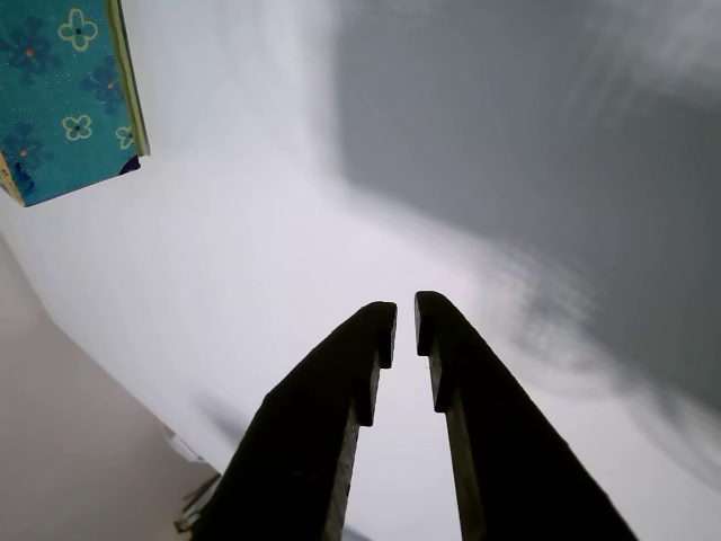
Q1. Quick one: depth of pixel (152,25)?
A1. 20.2 centimetres

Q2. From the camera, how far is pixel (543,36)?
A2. 12.5 centimetres

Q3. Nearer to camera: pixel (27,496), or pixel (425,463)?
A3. pixel (425,463)

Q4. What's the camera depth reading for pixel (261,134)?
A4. 19.1 centimetres

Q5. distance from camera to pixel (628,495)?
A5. 17.0 centimetres

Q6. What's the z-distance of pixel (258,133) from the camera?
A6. 19.2 centimetres

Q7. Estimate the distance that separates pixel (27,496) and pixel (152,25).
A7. 75.0 centimetres

